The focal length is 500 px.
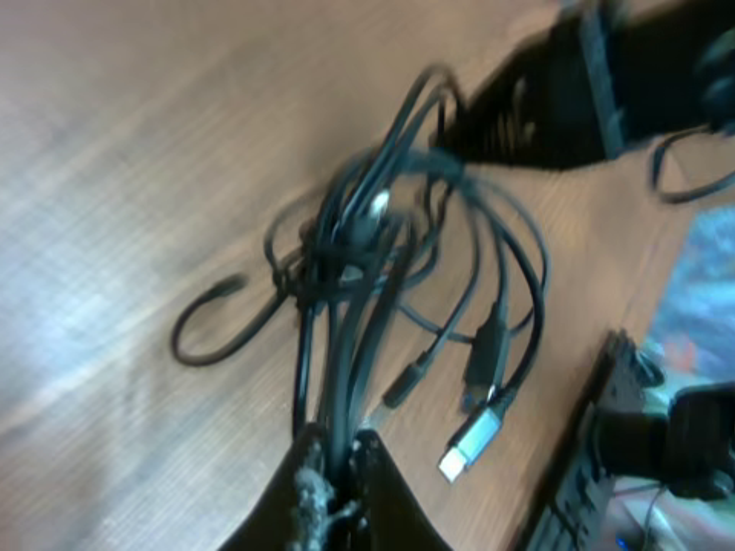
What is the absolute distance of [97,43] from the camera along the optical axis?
1.075 feet

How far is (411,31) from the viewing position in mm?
517

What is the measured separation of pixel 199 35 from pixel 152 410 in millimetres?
277

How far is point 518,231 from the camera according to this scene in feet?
1.826

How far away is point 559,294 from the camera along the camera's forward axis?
1.893 ft

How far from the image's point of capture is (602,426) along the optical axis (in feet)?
1.624

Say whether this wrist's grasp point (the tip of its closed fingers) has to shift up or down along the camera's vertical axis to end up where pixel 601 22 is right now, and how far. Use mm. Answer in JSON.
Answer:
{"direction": "up", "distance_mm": 137}

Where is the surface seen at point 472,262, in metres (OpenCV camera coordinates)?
(0.104, -0.013, 0.502)

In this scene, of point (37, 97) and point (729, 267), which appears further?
point (729, 267)

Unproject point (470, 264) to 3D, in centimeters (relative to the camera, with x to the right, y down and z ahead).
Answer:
(10.2, -1.1, 50.1)

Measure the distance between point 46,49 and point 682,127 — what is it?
0.362 meters

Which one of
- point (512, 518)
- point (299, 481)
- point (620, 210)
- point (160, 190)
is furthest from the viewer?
point (620, 210)

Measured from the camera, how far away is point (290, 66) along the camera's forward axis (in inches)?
16.47

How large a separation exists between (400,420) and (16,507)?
10.49 inches

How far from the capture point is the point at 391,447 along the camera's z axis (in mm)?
403

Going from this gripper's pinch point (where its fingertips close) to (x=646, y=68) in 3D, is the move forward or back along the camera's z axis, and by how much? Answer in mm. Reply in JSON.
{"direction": "forward", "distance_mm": 116}

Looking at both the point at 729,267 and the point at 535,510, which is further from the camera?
the point at 729,267

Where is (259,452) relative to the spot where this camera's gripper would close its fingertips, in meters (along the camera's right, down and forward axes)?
(-0.070, 0.088, 0.244)

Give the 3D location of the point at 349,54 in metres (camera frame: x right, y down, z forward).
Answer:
(-0.017, -0.206, 0.462)

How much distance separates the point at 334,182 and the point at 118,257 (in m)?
0.184

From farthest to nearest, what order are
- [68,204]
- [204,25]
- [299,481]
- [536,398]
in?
[536,398], [204,25], [68,204], [299,481]

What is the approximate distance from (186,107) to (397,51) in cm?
23.9

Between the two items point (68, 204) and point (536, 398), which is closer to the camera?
point (68, 204)

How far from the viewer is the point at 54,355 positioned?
0.279 m

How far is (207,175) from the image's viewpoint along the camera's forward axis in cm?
35.6

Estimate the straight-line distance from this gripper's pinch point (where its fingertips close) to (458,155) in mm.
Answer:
224

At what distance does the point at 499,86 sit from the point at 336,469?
0.729 feet
